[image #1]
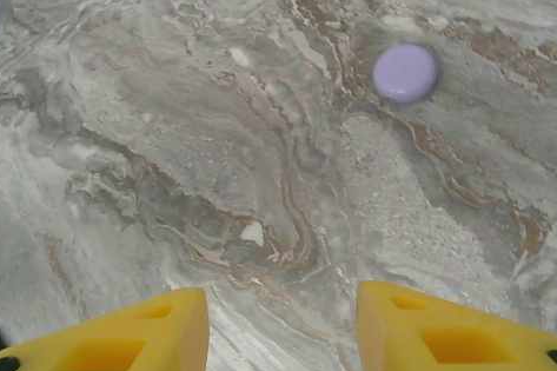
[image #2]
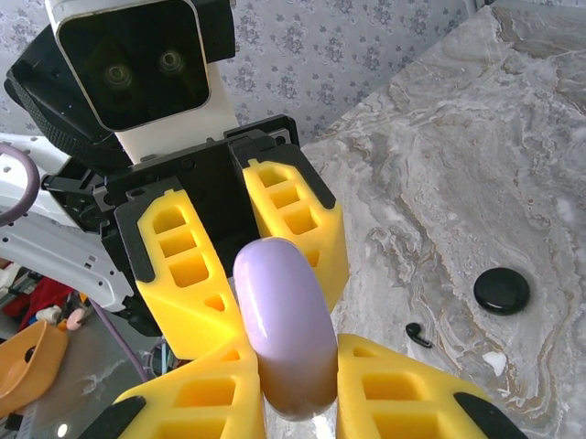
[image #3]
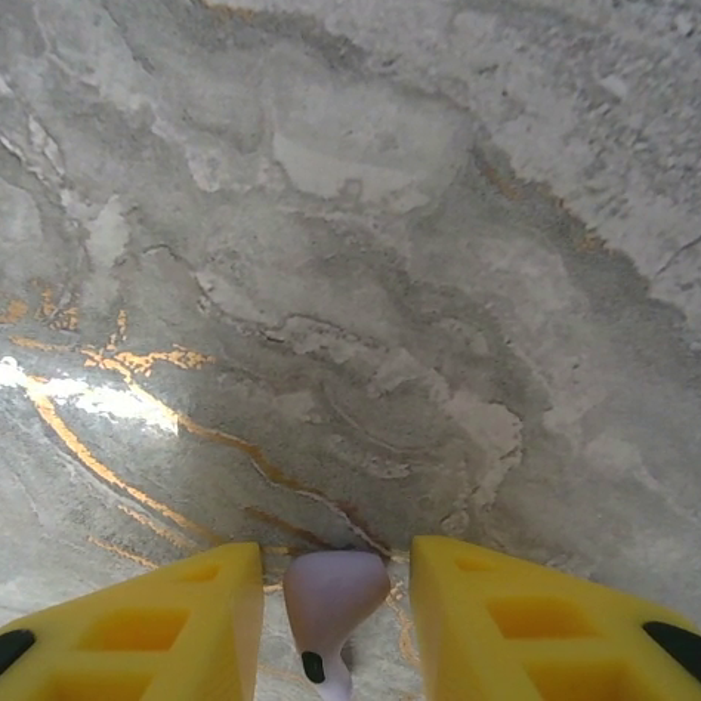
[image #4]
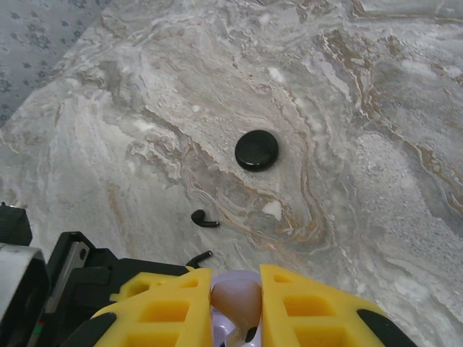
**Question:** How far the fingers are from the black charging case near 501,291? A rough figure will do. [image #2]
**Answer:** around 32 centimeters

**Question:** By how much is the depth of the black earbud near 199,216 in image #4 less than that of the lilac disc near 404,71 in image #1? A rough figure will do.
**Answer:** 6 centimeters

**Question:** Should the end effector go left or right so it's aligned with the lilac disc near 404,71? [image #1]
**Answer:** right

